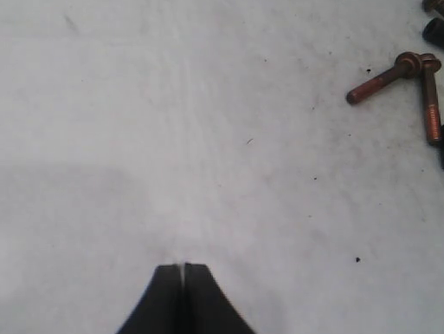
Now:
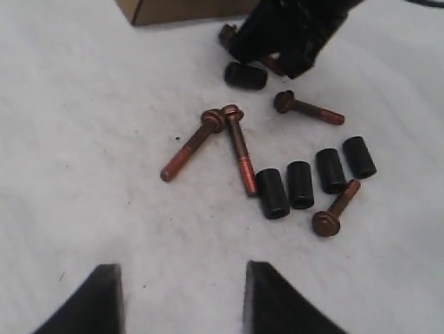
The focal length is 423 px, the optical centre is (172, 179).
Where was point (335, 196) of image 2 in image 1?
out of view
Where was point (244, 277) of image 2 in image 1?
[412, 209]
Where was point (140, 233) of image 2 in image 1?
[319, 137]
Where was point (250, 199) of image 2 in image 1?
[430, 147]
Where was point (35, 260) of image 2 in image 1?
[227, 124]
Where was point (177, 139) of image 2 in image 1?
[368, 71]
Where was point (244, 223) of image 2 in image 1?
[419, 164]
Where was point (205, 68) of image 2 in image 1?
[405, 20]
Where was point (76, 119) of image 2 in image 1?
[280, 26]
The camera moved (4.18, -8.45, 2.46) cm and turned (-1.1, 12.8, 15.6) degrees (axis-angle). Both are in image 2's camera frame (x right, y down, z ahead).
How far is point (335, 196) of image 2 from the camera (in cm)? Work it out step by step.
Same point in image 1: out of view, so can't triangulate
Estimated depth ≈ 35.2 cm
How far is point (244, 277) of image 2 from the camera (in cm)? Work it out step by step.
Same point in image 1: (412, 209)
Lens distortion: small
Without the rotation = (412, 209) rotated by (1.1, -12.8, -15.6) degrees = (299, 151)
Parallax in y = 151 − 277 = -126 px
Pixels from centre = 151 − 179 = -28 px
Depth = (focal length × move down − pixels from centre × move ahead) ÷ parallax = (423 × (-8.45) − (-28) × 2.46) ÷ (-126) = (-3574.35 − (-68.88)) ÷ (-126) = -3505.47 ÷ (-126) = 27.8 cm
